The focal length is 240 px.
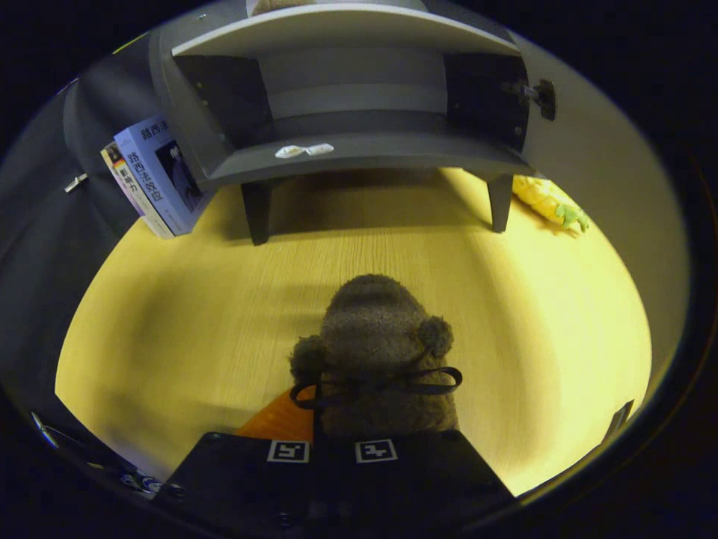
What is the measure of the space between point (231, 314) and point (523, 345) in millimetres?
287

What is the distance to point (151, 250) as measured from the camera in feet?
1.00

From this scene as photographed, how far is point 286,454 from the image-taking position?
56mm

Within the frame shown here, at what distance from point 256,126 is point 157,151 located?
167 millimetres

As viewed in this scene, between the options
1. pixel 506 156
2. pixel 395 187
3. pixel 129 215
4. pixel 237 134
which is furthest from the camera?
pixel 129 215

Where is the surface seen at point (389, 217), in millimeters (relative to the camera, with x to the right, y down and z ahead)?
(39, -75, 301)

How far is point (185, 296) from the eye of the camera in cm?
23.4

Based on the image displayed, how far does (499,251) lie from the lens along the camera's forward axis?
0.848 feet

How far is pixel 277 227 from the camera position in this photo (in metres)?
0.30

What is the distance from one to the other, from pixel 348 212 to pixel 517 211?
0.26 m

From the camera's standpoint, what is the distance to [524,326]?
194 mm

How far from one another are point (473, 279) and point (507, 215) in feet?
0.38

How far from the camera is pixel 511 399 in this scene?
0.491ft

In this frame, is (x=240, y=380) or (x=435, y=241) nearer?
(x=240, y=380)

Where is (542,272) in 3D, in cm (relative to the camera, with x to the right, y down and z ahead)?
(22.3, 0.1, 23.6)

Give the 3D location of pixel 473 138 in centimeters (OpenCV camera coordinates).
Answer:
(14.8, -18.8, 24.1)

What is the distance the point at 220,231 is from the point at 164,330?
0.18 m

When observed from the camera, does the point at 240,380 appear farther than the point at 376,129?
No

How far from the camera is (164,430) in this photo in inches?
4.98

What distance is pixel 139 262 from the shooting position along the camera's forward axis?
11.27 inches

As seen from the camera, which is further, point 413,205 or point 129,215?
point 129,215

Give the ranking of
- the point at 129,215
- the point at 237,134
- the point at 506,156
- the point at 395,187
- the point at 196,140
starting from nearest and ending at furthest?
the point at 196,140
the point at 506,156
the point at 237,134
the point at 395,187
the point at 129,215

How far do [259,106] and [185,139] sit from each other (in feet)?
0.81
